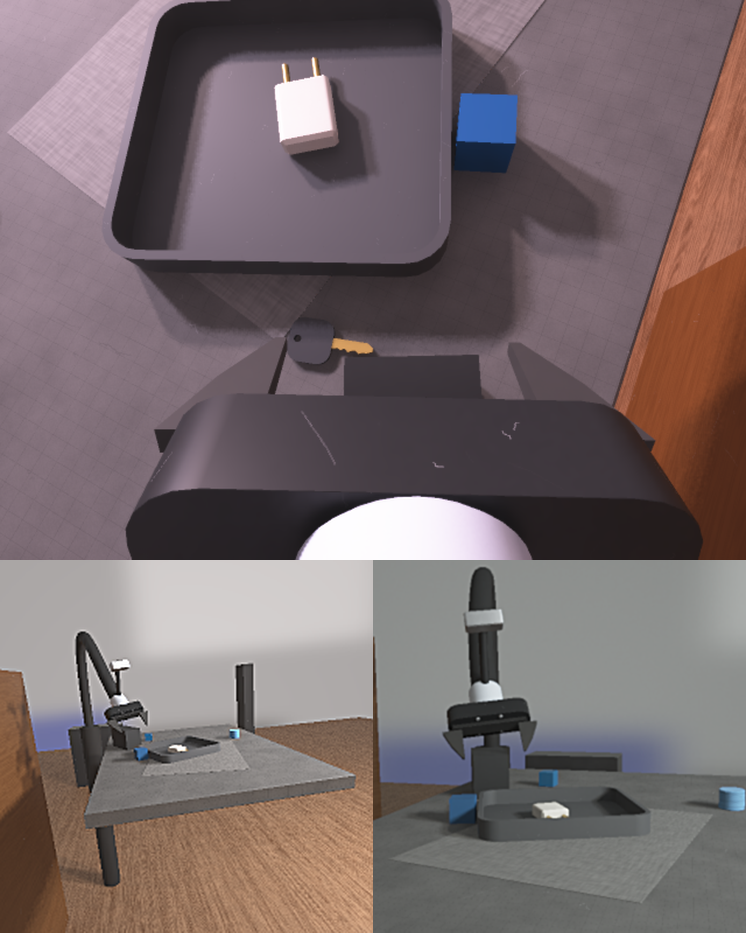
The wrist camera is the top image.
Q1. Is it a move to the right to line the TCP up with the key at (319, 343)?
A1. No.

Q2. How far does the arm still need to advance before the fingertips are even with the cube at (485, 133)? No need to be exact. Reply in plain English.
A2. The gripper's remaining advance to be level with the cube at (485, 133) is 4in.

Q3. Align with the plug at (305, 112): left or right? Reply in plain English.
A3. For alignment with the plug at (305, 112), the direction of travel is left.

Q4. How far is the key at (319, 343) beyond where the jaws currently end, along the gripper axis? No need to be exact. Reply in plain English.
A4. Depth-wise, along the approach, the key at (319, 343) lies in front of the fingers by 2in.

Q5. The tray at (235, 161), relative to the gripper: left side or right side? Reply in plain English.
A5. In this image, the tray at (235, 161) sits on the gripper's left.

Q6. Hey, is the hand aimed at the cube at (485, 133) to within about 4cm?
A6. No.

